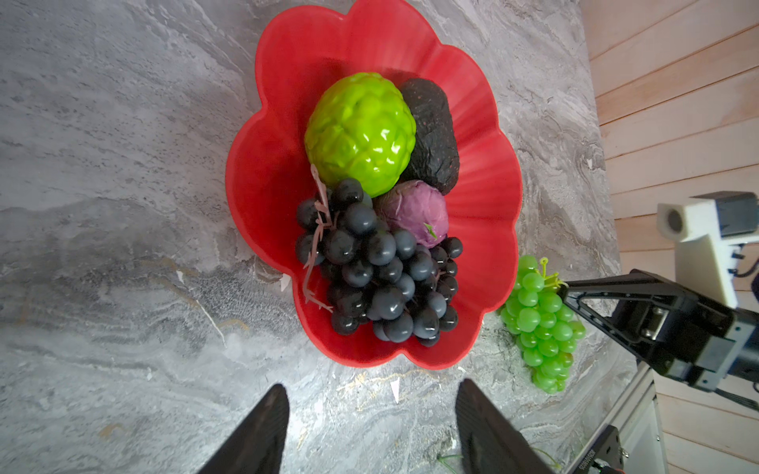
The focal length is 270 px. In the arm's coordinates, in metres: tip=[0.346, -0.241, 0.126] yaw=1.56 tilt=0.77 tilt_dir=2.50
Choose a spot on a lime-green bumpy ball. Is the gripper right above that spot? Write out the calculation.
Lime-green bumpy ball: at (362, 125)
Going straight down, the gripper lands at: (290, 339)
Error right in the picture ≈ 0.018 m
Error up in the picture ≈ 0.120 m
Picture right, in the arm's axes = (cos(yaw), sin(yaw)) = (cos(1.56), sin(1.56)) = (0.011, 1.000)
Picture up, in the arm's axes = (-sin(yaw), cos(yaw)) = (-1.000, 0.011)
Move = error right × picture right + error up × picture up = 0.018 × (0.011, 1.000) + 0.120 × (-1.000, 0.011) = (-0.120, 0.019) m
Goal = tip + move = (0.346, -0.241) + (-0.120, 0.019) = (0.226, -0.222) m
Distance to move = √((-0.120)² + 0.019²) = 0.121 m
Lined up (within 0.02 m)? 0.121 ≥ 0.02, so no
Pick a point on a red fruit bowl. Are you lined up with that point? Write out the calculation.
Red fruit bowl: at (317, 45)
Going straight down, the gripper lands at: (290, 339)
Error right in the picture ≈ 0.000 m
Error up in the picture ≈ 0.181 m
Picture right, in the arm's axes = (cos(yaw), sin(yaw)) = (cos(1.56), sin(1.56)) = (0.011, 1.000)
Picture up, in the arm's axes = (-sin(yaw), cos(yaw)) = (-1.000, 0.011)
Move = error right × picture right + error up × picture up = 0.000 × (0.011, 1.000) + 0.181 × (-1.000, 0.011) = (-0.181, 0.002) m
Goal = tip + move = (0.346, -0.241) + (-0.181, 0.002) = (0.165, -0.239) m
Distance to move = √((-0.181)² + 0.002²) = 0.181 m
Lined up (within 0.02 m)? 0.181 ≥ 0.02, so no
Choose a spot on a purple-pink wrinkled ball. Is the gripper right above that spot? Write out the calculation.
Purple-pink wrinkled ball: at (412, 208)
Going straight down, the gripper lands at: (290, 339)
Error right in the picture ≈ 0.068 m
Error up in the picture ≈ 0.086 m
Picture right, in the arm's axes = (cos(yaw), sin(yaw)) = (cos(1.56), sin(1.56)) = (0.011, 1.000)
Picture up, in the arm's axes = (-sin(yaw), cos(yaw)) = (-1.000, 0.011)
Move = error right × picture right + error up × picture up = 0.068 × (0.011, 1.000) + 0.086 × (-1.000, 0.011) = (-0.085, 0.069) m
Goal = tip + move = (0.346, -0.241) + (-0.085, 0.069) = (0.261, -0.172) m
Distance to move = √((-0.085)² + 0.069²) = 0.109 m
Lined up (within 0.02 m)? 0.109 ≥ 0.02, so no
